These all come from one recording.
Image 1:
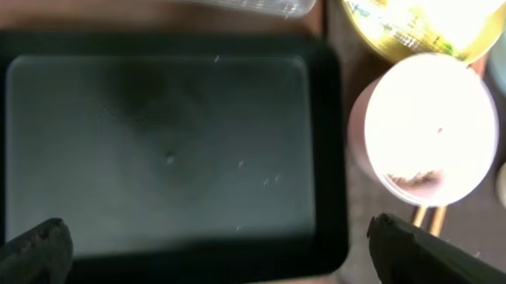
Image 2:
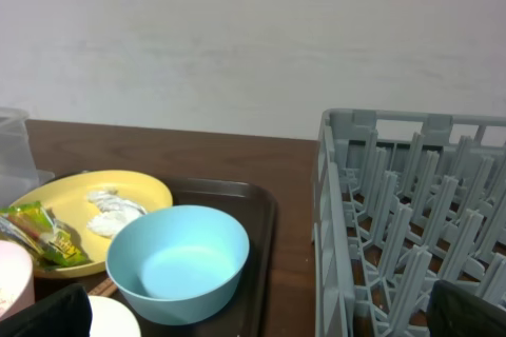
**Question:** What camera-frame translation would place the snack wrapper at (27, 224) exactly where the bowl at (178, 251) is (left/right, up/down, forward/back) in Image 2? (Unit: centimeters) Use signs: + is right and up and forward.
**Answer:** 16.6, -2.4, -2.1

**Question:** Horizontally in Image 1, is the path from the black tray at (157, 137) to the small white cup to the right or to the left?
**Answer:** right

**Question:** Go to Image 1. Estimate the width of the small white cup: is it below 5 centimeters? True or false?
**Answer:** False

